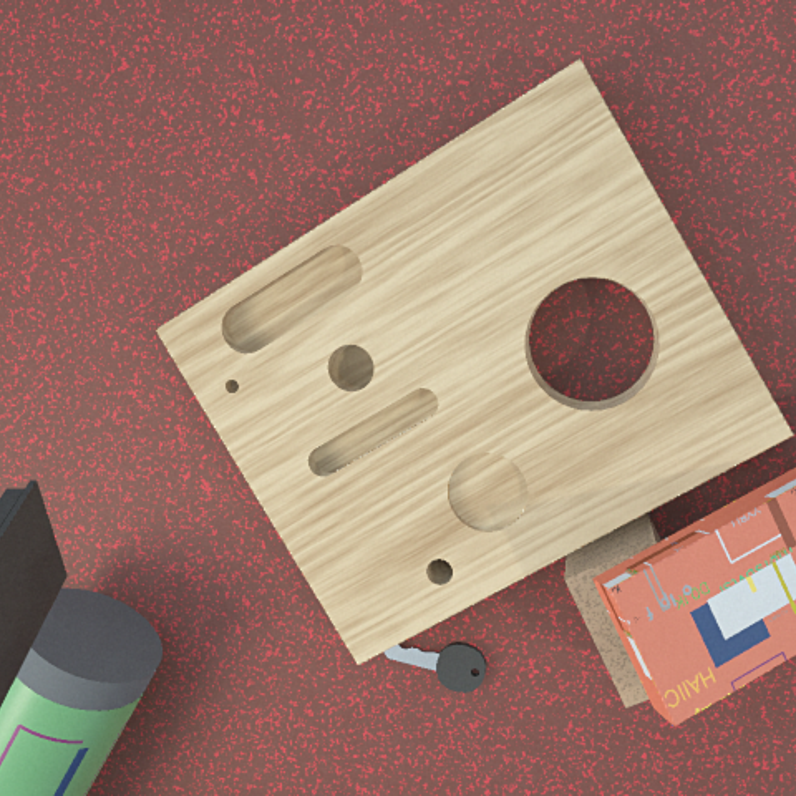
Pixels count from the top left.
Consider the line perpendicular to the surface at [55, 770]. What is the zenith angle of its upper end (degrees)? about 42°
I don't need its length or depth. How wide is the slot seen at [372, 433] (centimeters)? about 1.3 centimetres
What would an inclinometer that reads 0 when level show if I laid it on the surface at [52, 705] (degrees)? about 15°
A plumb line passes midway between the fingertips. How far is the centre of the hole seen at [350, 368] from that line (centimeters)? about 7.7 centimetres
